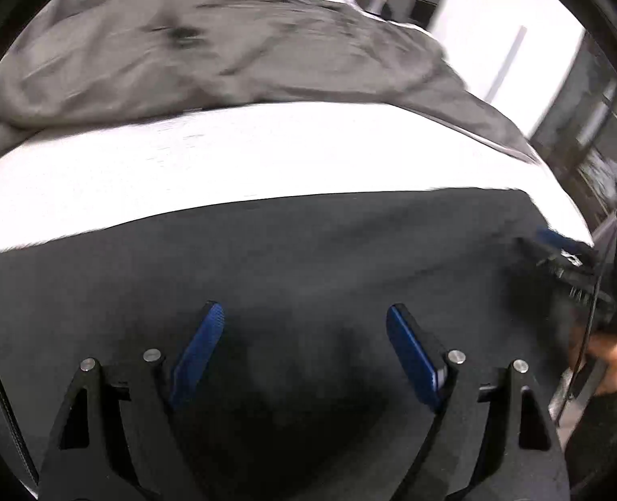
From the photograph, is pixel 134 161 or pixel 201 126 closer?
pixel 134 161

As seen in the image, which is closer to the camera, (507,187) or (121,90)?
(121,90)

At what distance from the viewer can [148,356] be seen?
66mm

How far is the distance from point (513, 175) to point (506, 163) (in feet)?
0.162

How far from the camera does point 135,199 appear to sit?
19.4 centimetres

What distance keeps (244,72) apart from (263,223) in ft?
0.901

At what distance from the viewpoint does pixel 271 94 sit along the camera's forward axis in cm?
31.5

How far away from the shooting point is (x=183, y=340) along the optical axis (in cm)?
8.1

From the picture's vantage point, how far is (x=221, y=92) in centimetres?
28.0

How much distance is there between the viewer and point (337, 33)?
363 mm

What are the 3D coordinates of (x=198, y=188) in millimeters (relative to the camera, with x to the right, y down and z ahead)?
(-104, -58, 216)

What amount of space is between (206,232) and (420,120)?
45.5cm

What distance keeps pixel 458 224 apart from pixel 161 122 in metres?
0.380

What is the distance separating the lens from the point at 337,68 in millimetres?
350

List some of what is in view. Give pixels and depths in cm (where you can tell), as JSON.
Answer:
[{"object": "white ribbed cover", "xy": [231, 156], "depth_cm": 24.9}, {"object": "crumpled grey blanket", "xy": [199, 55], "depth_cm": 25.3}, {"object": "dark charcoal fabric pants", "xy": [312, 252]}]

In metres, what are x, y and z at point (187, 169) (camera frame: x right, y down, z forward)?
(-0.125, -0.083, 0.227)

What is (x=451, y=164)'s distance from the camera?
333 mm

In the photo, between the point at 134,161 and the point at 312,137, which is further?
the point at 312,137
